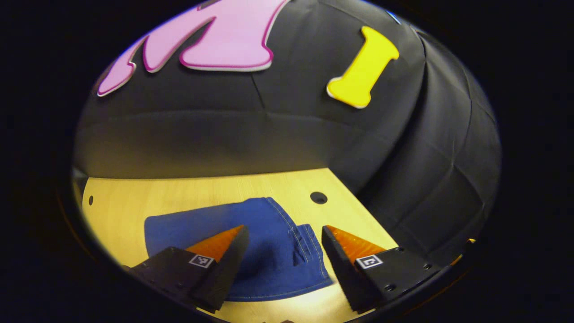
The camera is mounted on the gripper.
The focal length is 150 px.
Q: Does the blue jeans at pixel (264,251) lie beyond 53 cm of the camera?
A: no
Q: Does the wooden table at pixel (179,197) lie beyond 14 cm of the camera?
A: yes
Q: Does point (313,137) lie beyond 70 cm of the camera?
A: no
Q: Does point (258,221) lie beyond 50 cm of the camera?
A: no
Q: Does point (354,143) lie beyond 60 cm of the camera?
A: no
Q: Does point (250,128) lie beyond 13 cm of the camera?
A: yes
